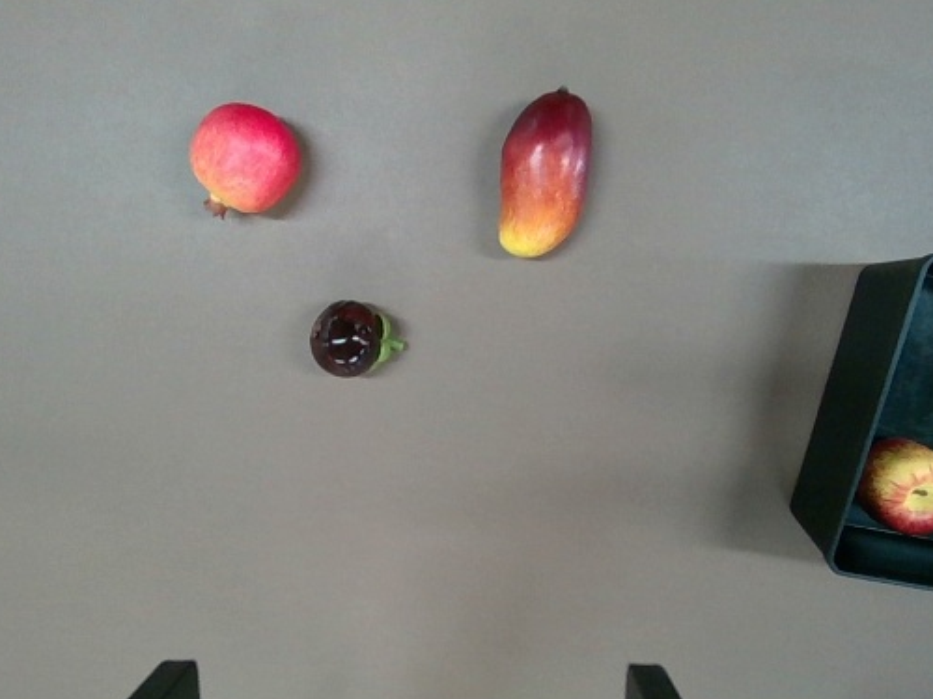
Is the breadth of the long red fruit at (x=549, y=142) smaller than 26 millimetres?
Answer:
no
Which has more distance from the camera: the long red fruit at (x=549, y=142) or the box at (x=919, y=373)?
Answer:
the box
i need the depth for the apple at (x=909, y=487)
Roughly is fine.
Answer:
559 millimetres
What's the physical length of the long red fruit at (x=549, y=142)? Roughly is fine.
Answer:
115 millimetres
